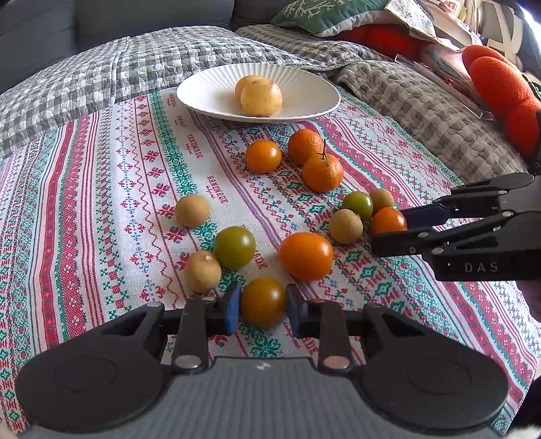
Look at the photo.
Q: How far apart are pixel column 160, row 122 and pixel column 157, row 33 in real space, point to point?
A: ~0.568 meters
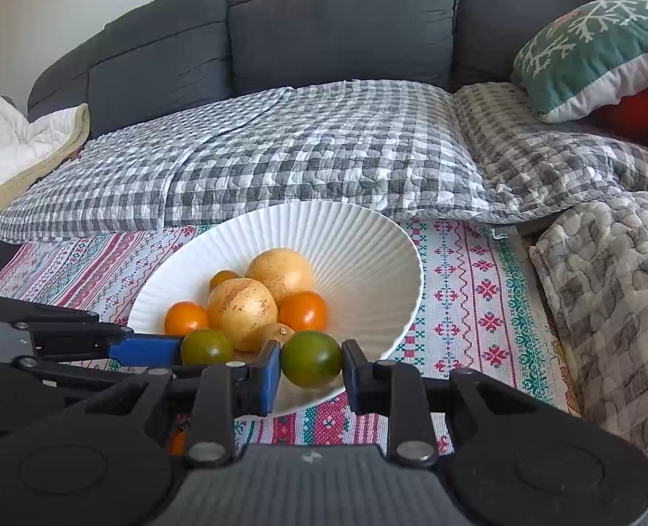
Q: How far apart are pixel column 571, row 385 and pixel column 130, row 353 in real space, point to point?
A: ~0.263 meters
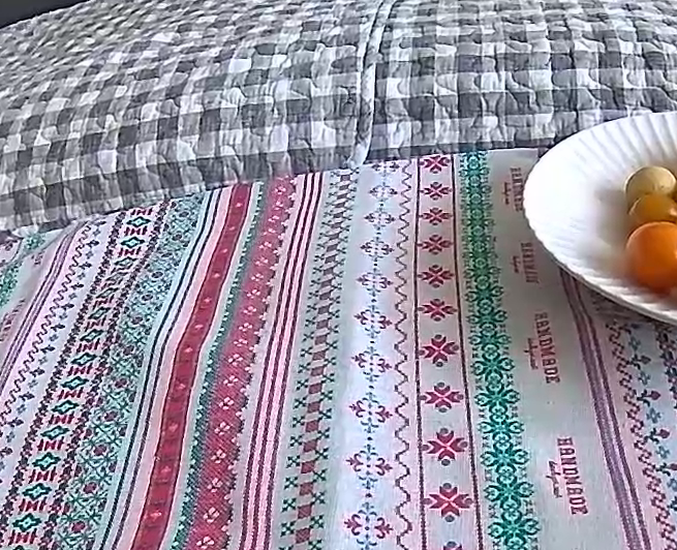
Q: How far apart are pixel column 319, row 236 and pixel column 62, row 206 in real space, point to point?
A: ~0.209 meters
